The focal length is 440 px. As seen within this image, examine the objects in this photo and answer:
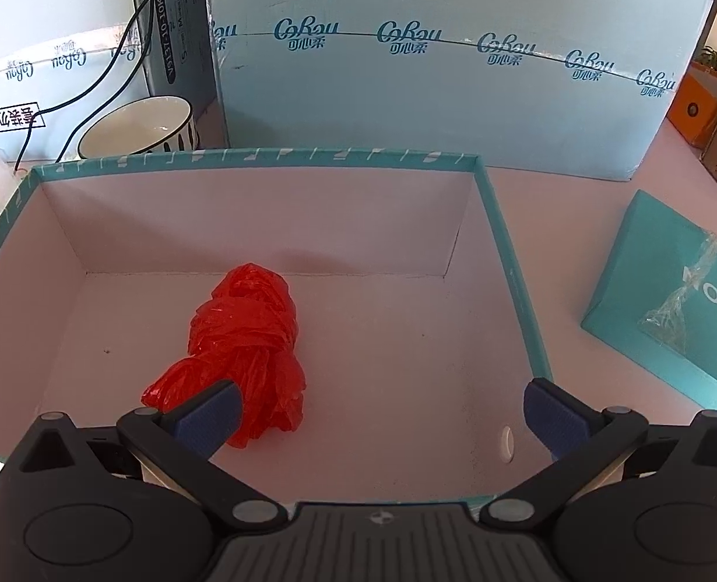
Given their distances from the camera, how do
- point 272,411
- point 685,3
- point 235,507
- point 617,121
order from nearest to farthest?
point 235,507 → point 272,411 → point 685,3 → point 617,121

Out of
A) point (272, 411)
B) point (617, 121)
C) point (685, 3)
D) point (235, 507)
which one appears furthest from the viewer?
point (617, 121)

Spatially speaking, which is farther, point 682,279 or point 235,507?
point 682,279

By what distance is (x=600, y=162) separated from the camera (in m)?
0.416

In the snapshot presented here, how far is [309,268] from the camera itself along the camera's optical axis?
32.5 centimetres

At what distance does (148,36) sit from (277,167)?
0.699ft

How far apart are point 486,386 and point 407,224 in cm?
12.0

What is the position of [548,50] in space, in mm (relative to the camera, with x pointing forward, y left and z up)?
(316, -166, 213)

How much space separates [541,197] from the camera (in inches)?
16.02

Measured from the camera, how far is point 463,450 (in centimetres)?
25.3

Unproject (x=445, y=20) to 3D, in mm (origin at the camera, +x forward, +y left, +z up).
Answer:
(303, -69, 222)

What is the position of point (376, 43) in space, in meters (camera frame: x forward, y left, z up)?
(0.321, -0.013, 0.206)

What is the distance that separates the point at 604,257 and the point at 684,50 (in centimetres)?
23.6

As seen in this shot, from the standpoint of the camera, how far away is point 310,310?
0.311 metres

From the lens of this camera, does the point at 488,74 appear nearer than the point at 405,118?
Yes

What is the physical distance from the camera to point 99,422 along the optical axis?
0.248m

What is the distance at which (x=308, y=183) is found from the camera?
0.854ft

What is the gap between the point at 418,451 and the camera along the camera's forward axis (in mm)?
252

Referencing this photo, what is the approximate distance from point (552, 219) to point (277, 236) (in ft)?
0.858

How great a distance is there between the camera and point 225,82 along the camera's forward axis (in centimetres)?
34.7

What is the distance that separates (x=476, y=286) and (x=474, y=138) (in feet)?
0.685

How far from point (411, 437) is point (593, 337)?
0.556ft
